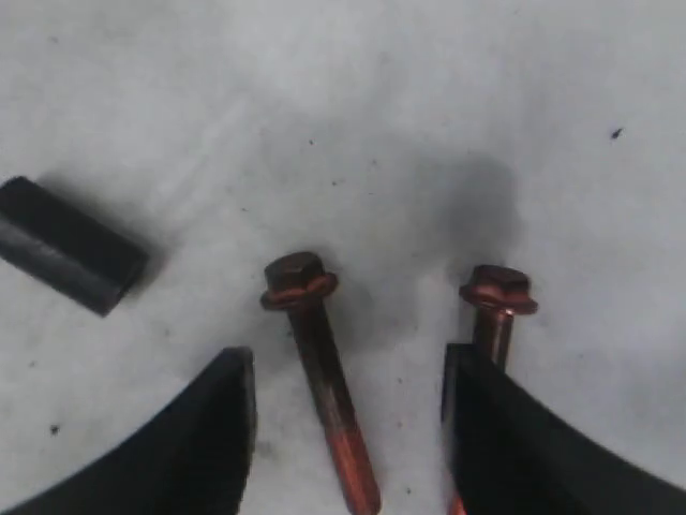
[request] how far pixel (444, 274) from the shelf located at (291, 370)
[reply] not found
[request] what depth is pixel (207, 105) at
[reply] 14.2 cm
